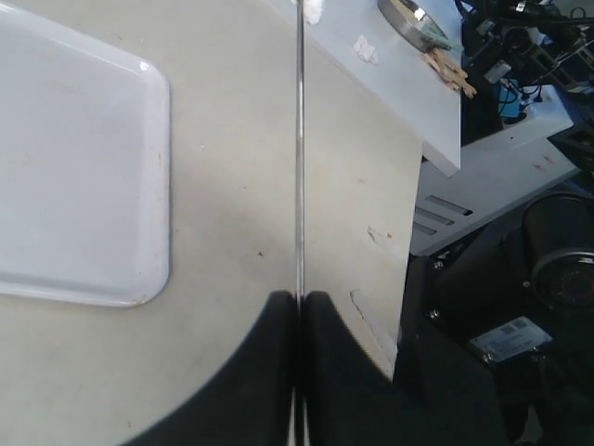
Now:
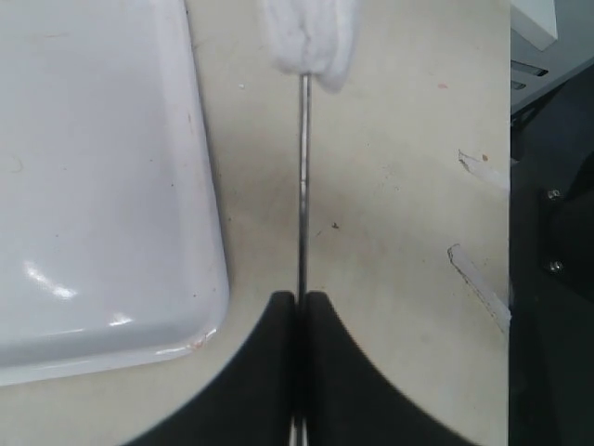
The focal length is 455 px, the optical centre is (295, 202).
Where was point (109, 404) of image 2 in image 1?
[61, 329]
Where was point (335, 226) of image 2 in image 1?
[260, 254]
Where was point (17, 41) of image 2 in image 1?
[43, 85]
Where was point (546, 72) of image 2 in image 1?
[470, 212]
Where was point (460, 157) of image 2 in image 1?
[369, 231]
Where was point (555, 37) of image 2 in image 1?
[459, 168]
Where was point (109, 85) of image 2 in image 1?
[104, 125]
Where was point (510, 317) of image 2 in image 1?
[396, 351]
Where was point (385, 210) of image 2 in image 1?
[303, 252]
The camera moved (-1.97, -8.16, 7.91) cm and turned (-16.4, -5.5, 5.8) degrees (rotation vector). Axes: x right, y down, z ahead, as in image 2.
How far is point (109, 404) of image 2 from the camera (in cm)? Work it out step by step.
In image 1: (61, 329)
Lens distortion: small
Corrected for the turn = (61, 329) rotated by (16.4, 5.5, -5.8) degrees = (129, 212)
Shift in y = 212 - 404 = -192 px
Pixels from centre = 212 - 202 = 10 px
Depth = (focal length * move down - pixels from centre * move ahead) / shift = (455 * (-8.16) - 10 * 7.91) / (-192) = (-3712.8 - 79.1) / (-192) = -3791.9 / (-192) = 19.7 cm
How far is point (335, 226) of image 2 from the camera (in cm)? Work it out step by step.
In image 1: (260, 254)
Lens distortion: small
Corrected for the turn = (260, 254) rotated by (16.4, 5.5, -5.8) degrees = (303, 124)
Shift in y = 124 - 226 = -102 px
Pixels from centre = 124 - 202 = -78 px
Depth = (focal length * move down - pixels from centre * move ahead) / shift = (455 * (-8.16) - (-78) * 7.91) / (-102) = (-3712.8 - (-616.98)) / (-102) = -3095.82 / (-102) = 30.4 cm
